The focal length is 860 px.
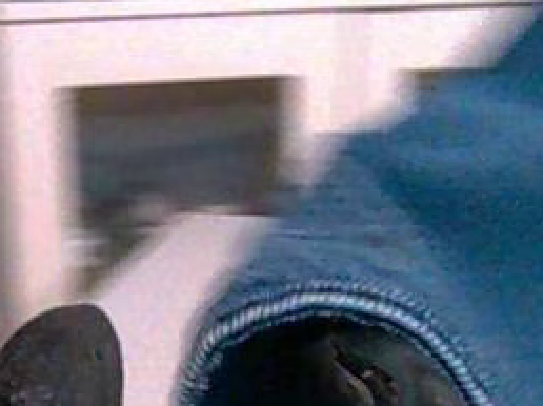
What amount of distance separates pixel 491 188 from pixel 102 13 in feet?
2.46

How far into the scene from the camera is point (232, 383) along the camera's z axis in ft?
0.29

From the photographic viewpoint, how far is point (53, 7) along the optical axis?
2.655ft

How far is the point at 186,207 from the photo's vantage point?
0.91 m

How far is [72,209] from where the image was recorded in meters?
0.86

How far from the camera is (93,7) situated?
82.2 cm

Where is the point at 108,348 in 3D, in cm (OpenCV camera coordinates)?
(-1.7, 1.5, 8.6)

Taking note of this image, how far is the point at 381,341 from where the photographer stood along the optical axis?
0.08m

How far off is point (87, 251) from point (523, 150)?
79.6 centimetres

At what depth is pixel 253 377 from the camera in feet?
0.29

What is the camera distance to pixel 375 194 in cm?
11.7

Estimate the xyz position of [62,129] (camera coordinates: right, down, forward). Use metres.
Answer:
(-0.208, -0.074, 0.836)

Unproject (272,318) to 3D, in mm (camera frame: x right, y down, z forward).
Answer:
(0, 12, 85)

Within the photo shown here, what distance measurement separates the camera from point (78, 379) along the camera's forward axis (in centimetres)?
7.6
